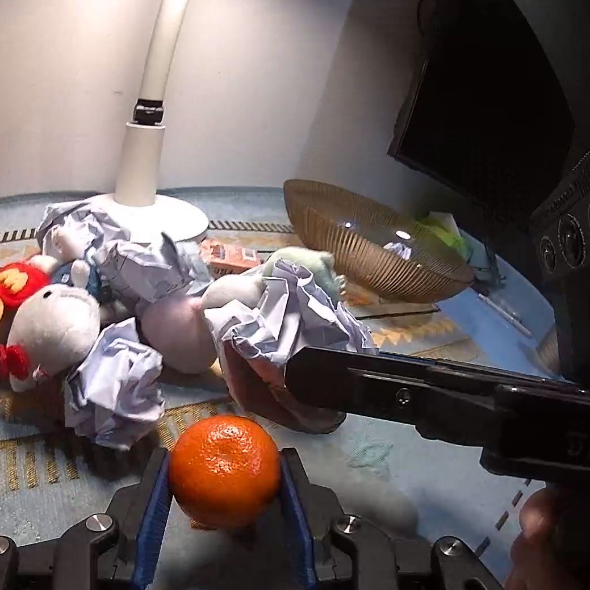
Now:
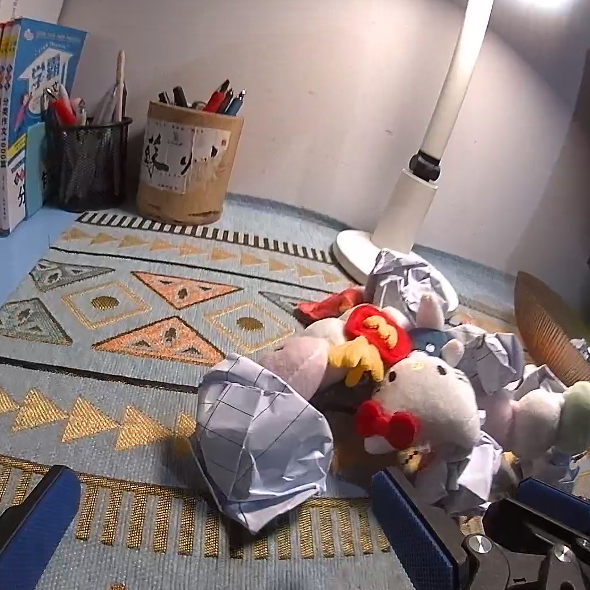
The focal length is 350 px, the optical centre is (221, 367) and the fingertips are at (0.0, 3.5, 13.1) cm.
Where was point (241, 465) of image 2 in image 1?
out of view
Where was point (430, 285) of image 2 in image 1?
[93, 220]
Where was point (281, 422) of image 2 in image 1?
out of view
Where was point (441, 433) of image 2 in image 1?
[46, 354]
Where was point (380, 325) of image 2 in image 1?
[8, 276]
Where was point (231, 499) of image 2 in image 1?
out of view
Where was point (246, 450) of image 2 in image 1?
out of view
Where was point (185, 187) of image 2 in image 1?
out of view
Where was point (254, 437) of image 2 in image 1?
out of view
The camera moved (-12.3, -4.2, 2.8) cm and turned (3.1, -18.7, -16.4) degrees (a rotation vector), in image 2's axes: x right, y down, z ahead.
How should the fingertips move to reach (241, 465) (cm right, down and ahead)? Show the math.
Same point in image 1: out of view, so can't triangulate
Depth ≈ 12.9 cm
Right of the camera = (x − centre x) × depth / focal length = (241 − 221) × 12.9 / 350 = 0.7 cm
Down from the camera = (y − centre y) × depth / focal length = (465 − 367) × 12.9 / 350 = 3.6 cm
From the fingertips = (right, down, depth) − fingertips = (0.7, 3.6, 12.9) − (0.0, 3.5, 13.1) = (0.7, 0.1, -0.2) cm
Between the fingers? yes
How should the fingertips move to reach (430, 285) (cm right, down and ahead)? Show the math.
Same point in image 1: (93, 220)
Lens distortion: too large to triangulate
Depth ≈ 19.5 cm
Right of the camera ≈ 13.7 cm
Down from the camera ≈ -5.4 cm
From the fingertips = (right, down, depth) − fingertips = (13.7, -5.4, 19.5) − (0.0, 3.5, 13.1) = (13.7, -8.9, 6.4) cm
Between the fingers? no
